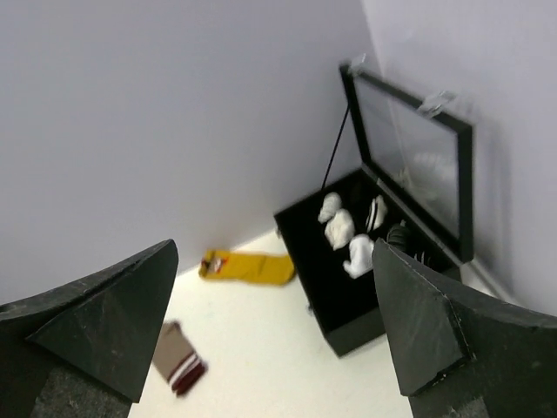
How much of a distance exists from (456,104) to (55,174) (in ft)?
2.435

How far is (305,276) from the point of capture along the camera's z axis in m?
0.675

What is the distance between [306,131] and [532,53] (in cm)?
47.5

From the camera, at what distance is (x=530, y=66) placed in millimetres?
324

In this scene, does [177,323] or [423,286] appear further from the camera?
[177,323]

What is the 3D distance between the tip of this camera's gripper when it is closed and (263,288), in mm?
635

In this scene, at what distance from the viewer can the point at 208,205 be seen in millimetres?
813

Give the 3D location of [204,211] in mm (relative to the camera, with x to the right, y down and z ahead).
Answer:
(-193, 9, 819)

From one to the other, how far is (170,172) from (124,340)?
26.68 inches

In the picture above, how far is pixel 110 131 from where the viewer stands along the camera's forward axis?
659 mm

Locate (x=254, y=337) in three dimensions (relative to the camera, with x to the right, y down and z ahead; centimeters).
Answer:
(-6.2, 26.0, 68.2)

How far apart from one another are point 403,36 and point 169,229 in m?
0.641

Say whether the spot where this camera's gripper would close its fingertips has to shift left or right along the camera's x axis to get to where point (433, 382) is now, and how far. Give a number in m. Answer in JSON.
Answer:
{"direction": "right", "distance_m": 0.044}

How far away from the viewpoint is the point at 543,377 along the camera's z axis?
5.5cm

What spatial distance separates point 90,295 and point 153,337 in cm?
4.5

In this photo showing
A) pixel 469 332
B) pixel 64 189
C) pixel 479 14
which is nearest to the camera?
pixel 469 332

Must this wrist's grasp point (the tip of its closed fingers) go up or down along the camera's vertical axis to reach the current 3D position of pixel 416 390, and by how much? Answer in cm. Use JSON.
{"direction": "down", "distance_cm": 3.6}

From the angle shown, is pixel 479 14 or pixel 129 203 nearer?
pixel 479 14

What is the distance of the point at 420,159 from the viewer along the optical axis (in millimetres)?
544

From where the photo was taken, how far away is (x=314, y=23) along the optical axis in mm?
626

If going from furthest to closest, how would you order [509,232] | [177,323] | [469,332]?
[177,323]
[509,232]
[469,332]

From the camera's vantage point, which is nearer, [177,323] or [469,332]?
[469,332]

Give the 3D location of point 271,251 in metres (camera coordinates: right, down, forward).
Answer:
(-0.033, 0.107, 0.839)

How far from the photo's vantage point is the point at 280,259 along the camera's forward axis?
78.9 cm

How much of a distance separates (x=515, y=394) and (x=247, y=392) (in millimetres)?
632

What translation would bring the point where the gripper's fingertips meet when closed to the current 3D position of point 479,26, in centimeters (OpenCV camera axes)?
(21.3, -21.3, 21.4)

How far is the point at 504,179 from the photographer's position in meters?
0.454
